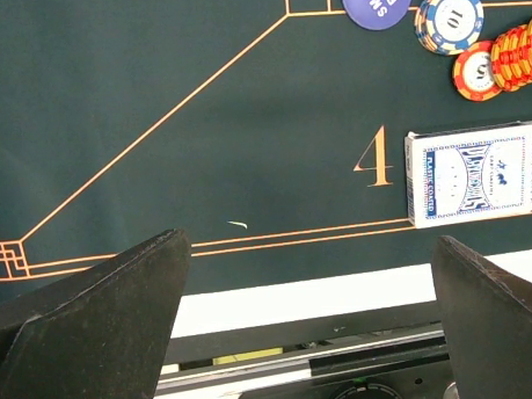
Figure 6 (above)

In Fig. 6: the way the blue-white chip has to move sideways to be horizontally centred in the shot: left.
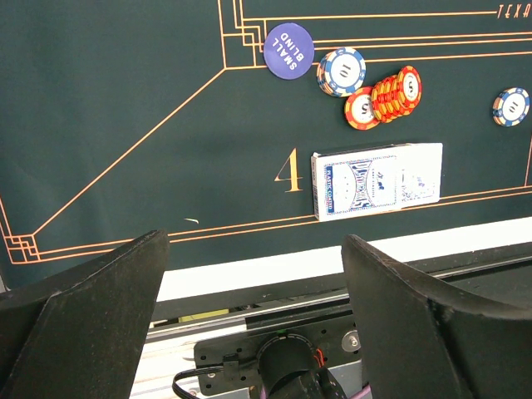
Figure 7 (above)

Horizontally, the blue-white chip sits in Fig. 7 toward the right.
